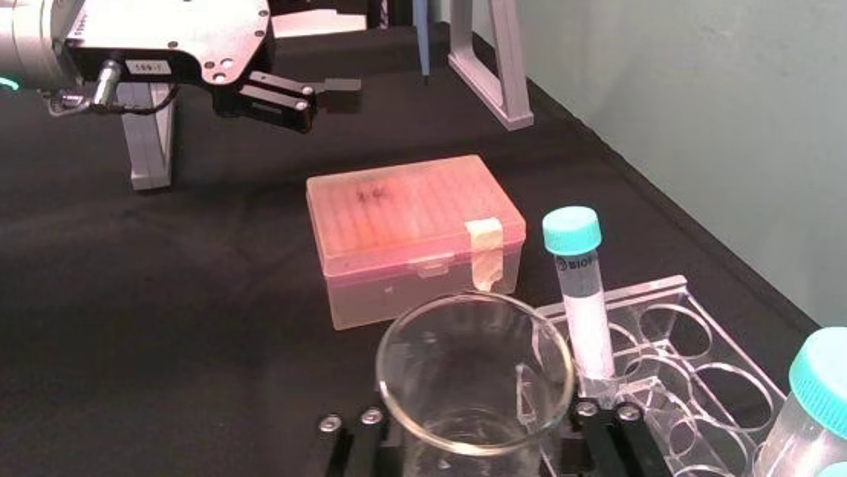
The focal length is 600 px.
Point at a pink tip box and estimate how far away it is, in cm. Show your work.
Position in the image: (410, 234)
Opposite edges: (320, 254), (519, 213)
Size in pixels = √((519 − 320)² + (254 − 213)²) = 203 px
True size ≈ 11.6 cm
Depth = focal length × true size ÷ size in pixels = 600 × 11.6 ÷ 203 = 34.3 cm
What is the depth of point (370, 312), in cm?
34.2
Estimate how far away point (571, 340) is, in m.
0.247
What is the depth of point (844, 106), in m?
0.598
